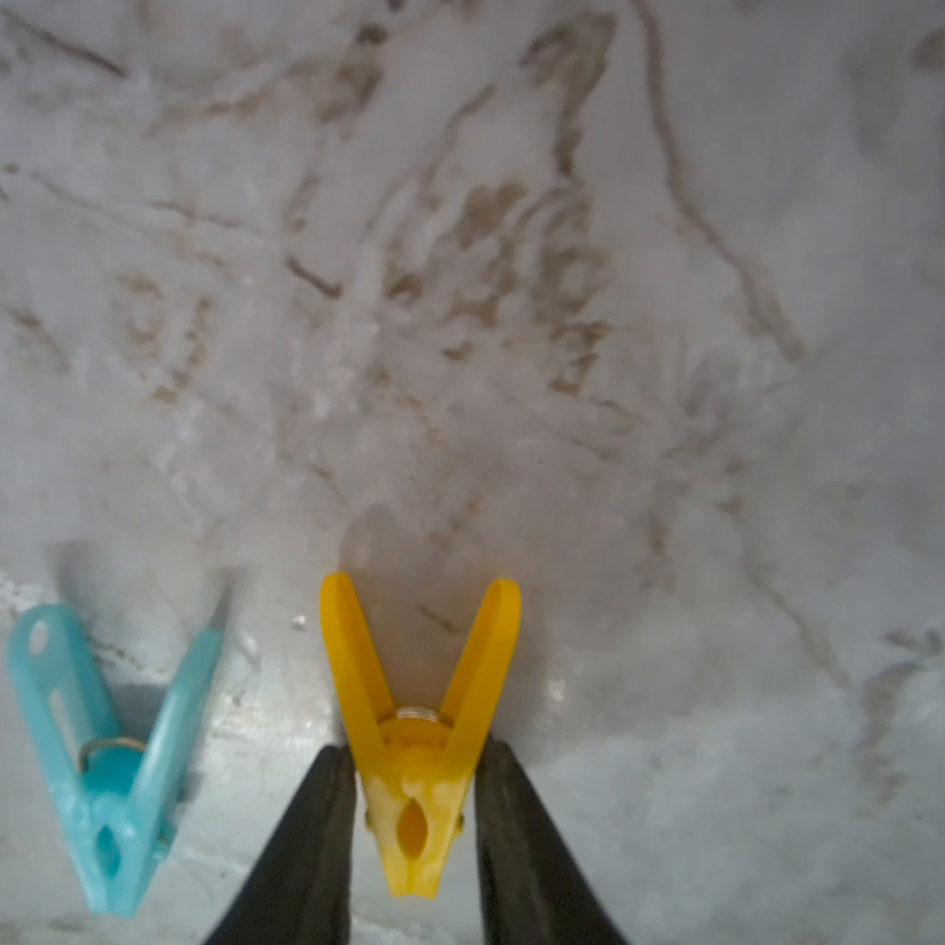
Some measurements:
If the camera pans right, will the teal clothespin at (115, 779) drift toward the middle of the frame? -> no
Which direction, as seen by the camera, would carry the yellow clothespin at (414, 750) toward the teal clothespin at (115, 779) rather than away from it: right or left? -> left
